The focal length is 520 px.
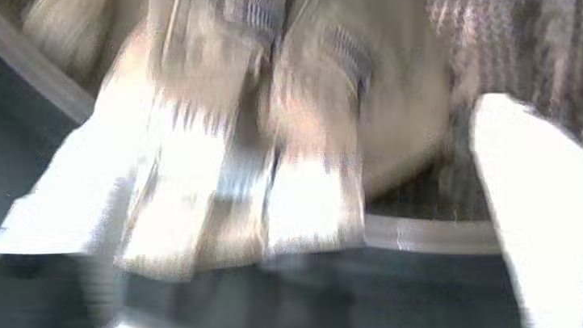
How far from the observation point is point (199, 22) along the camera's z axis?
255mm

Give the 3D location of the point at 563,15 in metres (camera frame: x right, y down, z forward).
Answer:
(0.221, -0.120, 0.421)

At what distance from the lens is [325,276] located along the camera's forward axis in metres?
0.289

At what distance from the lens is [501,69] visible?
431 mm

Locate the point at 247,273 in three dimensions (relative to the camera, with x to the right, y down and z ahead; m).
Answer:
(-0.024, 0.061, 0.293)

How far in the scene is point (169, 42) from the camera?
9.73 inches

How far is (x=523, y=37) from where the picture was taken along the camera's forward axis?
1.431 feet

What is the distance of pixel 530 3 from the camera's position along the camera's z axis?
44.9 centimetres

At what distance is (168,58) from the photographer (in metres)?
0.245

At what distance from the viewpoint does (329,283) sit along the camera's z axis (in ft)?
0.940

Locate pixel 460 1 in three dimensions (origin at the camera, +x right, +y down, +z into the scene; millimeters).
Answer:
(161, -153, 489)

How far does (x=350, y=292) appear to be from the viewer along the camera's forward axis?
28.1 centimetres
